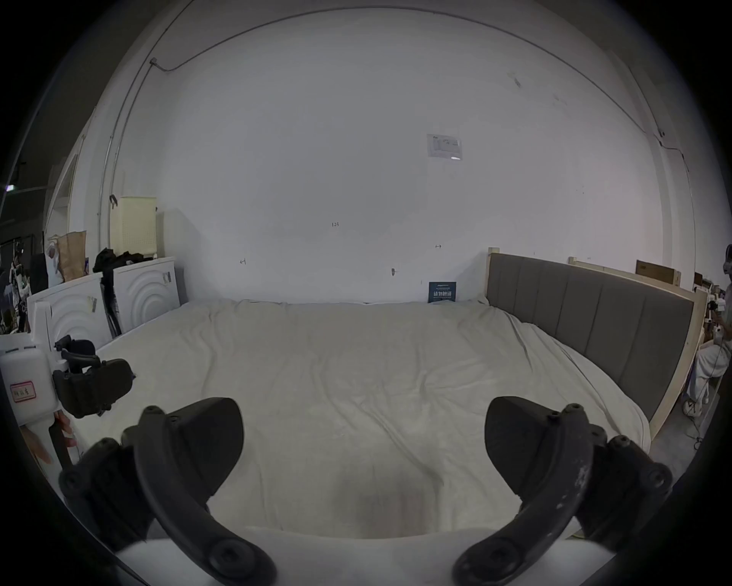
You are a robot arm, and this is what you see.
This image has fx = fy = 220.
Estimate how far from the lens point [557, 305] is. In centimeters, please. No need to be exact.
about 57cm
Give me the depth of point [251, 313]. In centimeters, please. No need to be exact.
about 103cm
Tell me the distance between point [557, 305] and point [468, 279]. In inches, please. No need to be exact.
about 28in
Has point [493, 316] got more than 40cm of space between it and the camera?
yes
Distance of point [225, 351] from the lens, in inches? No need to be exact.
about 24in
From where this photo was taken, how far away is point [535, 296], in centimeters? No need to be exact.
about 70cm
